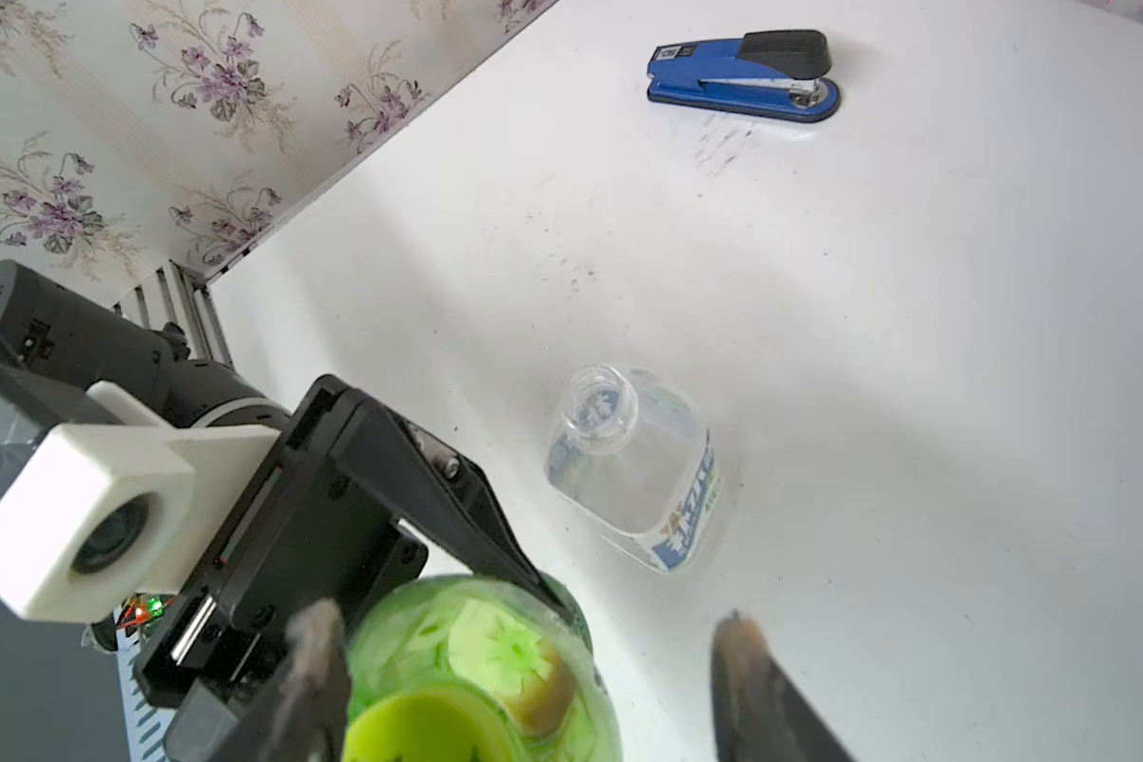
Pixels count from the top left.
Q: Of right or left, which half of the picture lacks the blue stapler?
A: Left
Q: If you stood in front of the camera facing into its lens, which hand would be on the side of the blue stapler: left or right?
A: Left
